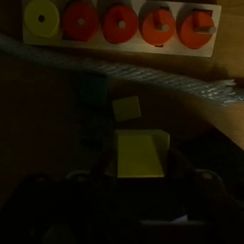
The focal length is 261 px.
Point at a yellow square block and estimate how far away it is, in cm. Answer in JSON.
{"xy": [140, 155], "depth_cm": 15.8}
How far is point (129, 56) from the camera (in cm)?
30.9
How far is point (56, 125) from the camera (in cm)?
34.3
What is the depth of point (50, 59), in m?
0.300
